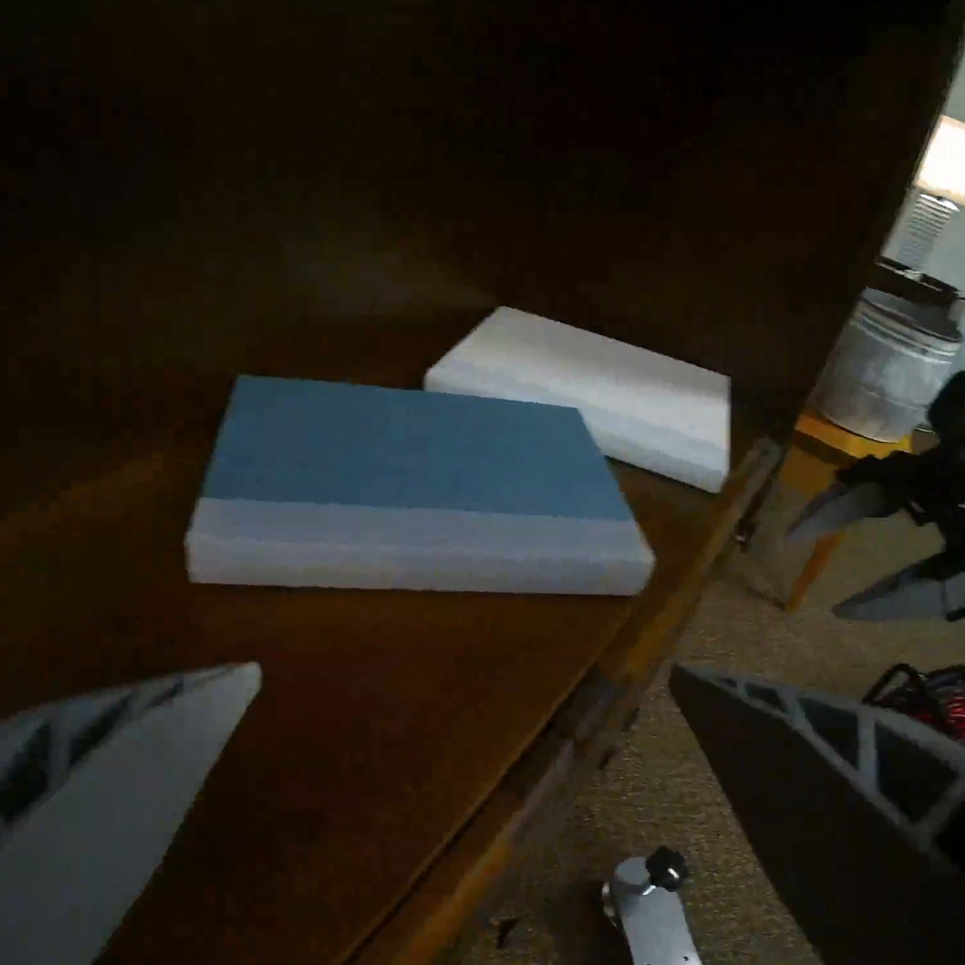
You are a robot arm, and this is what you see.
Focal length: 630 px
1. What does the blue book seen at x=408, y=478 measure lengthwise?
9.5 in
2. What is the depth value of the blue book seen at x=408, y=478?
14.1 in
